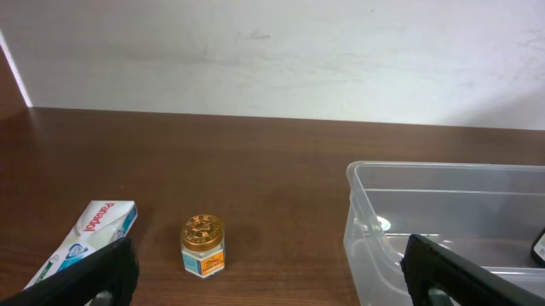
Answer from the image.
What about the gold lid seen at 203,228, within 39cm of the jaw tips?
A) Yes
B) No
A
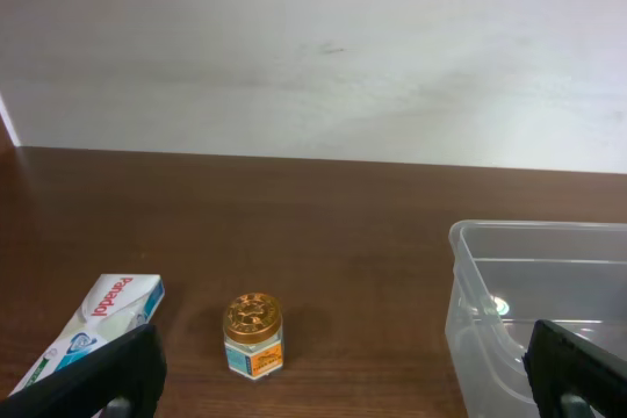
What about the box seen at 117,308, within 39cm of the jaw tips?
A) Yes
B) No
A
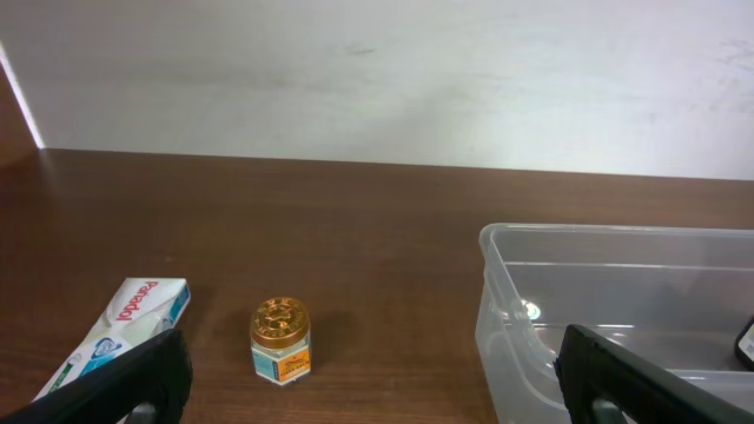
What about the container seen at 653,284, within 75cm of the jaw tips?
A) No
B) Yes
B
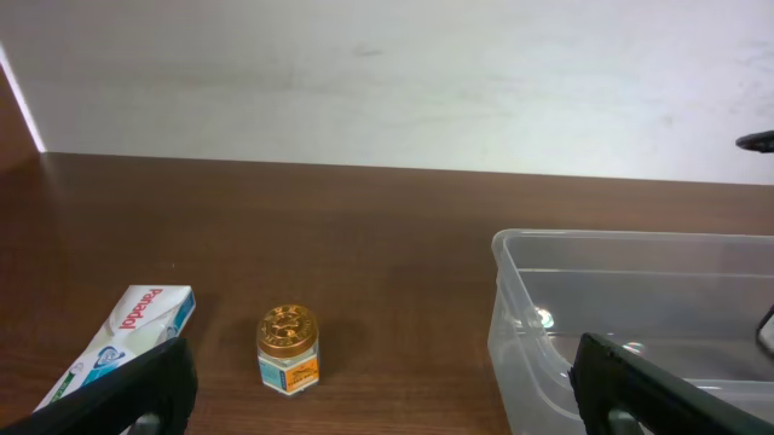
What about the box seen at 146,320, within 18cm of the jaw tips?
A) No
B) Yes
A
